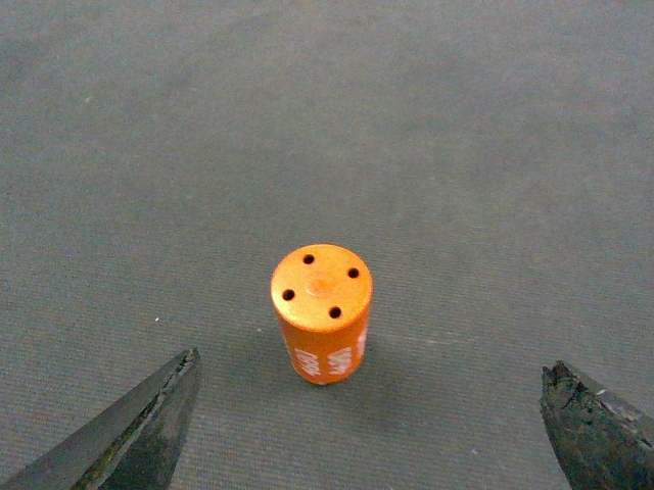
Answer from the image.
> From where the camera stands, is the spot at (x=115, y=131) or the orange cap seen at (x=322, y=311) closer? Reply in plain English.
When the spot at (x=115, y=131) and the orange cap seen at (x=322, y=311) are compared by distance to the camera, the closer is the orange cap seen at (x=322, y=311).
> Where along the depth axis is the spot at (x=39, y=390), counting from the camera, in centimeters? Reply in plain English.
The depth of the spot at (x=39, y=390) is 23.4 cm.
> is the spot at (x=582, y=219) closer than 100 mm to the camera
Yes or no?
no
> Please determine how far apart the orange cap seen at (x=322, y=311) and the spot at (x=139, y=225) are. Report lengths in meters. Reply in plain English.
The orange cap seen at (x=322, y=311) and the spot at (x=139, y=225) sit about 0.197 m from each other.
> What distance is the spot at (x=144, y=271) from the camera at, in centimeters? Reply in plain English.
Looking through the camera, the spot at (x=144, y=271) is about 28.0 cm away.
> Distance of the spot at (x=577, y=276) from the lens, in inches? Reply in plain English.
The range from the camera to the spot at (x=577, y=276) is 10.7 in.
